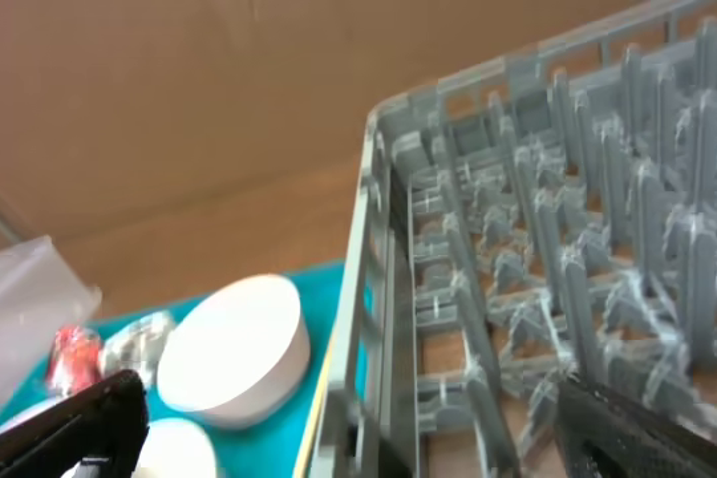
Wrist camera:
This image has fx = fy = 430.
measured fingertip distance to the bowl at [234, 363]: 22.9 cm
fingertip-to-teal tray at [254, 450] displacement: Left 6.6 cm, down 18.3 cm and forward 13.3 cm
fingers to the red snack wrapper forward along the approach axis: 26.1 cm
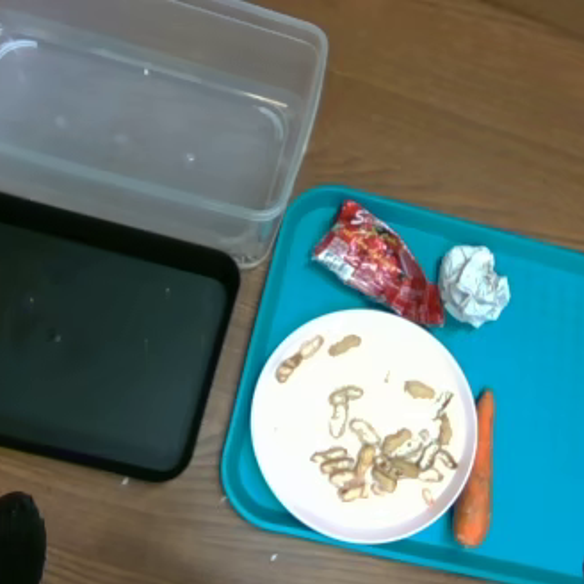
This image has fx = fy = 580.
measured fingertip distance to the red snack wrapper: 42.6 cm
